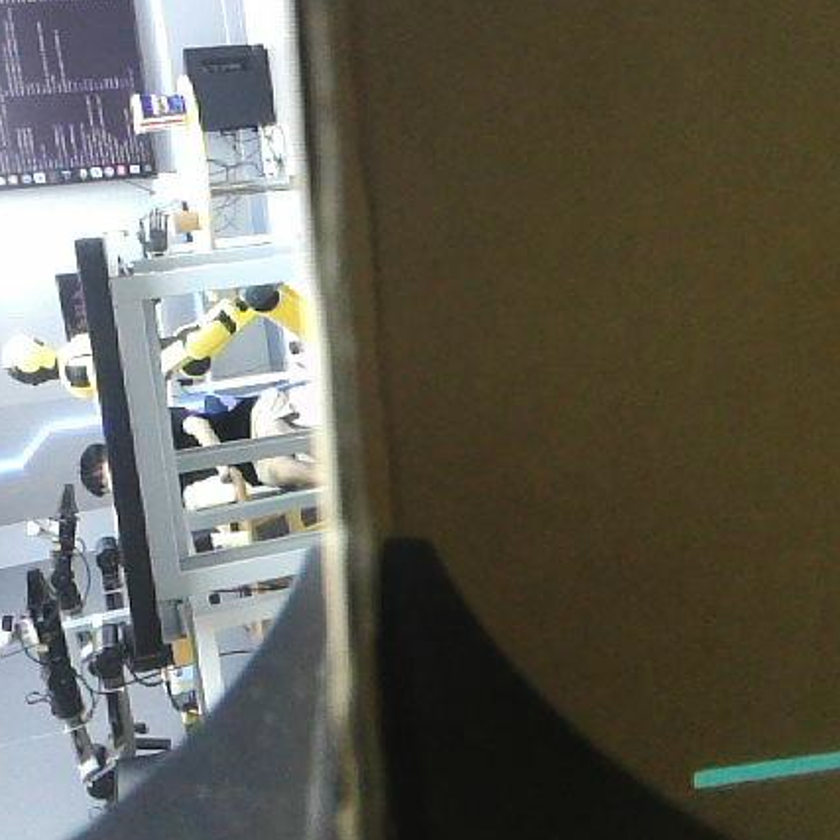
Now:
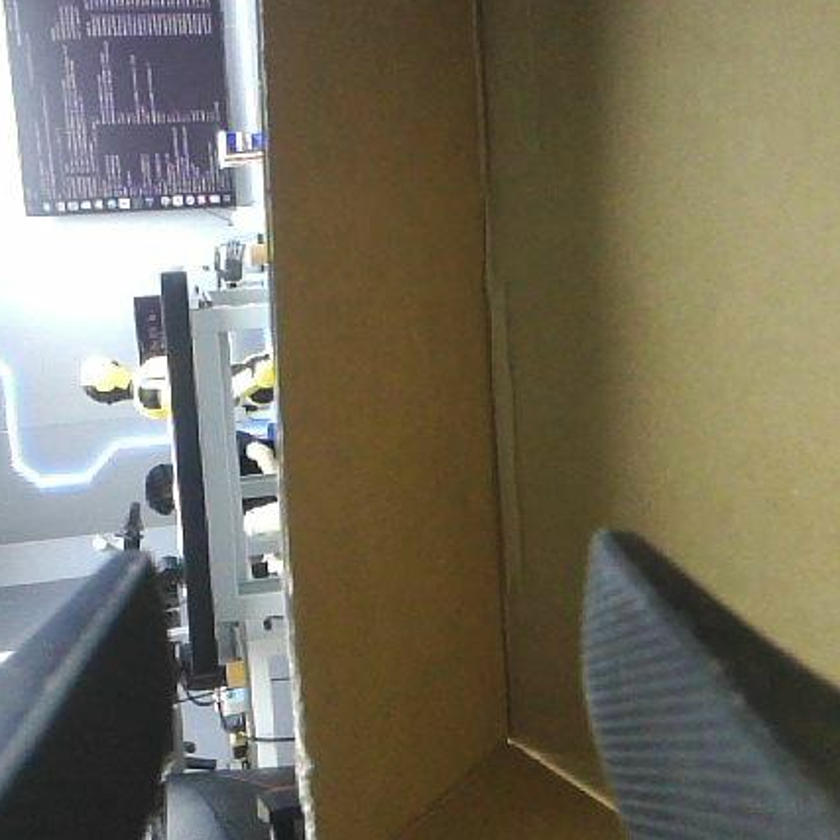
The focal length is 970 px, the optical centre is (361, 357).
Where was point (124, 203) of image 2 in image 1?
[40, 177]
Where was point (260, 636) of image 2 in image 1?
[207, 611]
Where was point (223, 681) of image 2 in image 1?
[170, 660]
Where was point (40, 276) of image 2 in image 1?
out of view
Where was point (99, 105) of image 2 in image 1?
[6, 76]
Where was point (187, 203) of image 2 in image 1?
[106, 174]
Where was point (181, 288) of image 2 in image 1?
[99, 255]
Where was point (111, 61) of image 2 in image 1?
[16, 30]
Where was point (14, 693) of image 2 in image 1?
on the gripper
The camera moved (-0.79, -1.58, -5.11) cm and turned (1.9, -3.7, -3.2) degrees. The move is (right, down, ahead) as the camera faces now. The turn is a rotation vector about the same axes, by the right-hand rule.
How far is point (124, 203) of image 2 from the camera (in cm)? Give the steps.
Same point in image 1: (40, 177)
Lens distortion: small
Without the rotation = (40, 177) rotated by (-1.9, 3.7, 3.2) degrees = (119, 198)
Parallax in x = 119 − 124 = -5 px, too small to triangulate
Estimated depth ≈ 479.2 cm
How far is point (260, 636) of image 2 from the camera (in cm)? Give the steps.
Same point in image 1: (207, 611)
Lens distortion: small
Without the rotation = (207, 611) rotated by (-1.9, 3.7, 3.2) degrees = (255, 636)
Parallax in x = 255 − 260 = -5 px, too small to triangulate
Estimated depth ≈ 201.4 cm
